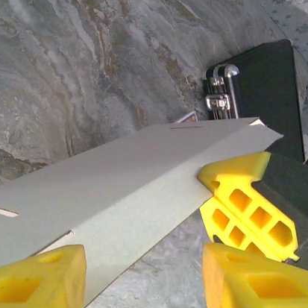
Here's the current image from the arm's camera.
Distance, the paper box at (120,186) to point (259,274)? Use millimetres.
It's about 96 mm.

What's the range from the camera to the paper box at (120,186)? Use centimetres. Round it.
16 cm.

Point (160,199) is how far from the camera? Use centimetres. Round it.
Roughly 15 cm.

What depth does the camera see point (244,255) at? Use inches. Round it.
3 in.

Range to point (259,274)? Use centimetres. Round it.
Looks like 7 cm.

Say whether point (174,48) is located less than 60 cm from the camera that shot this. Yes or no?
Yes

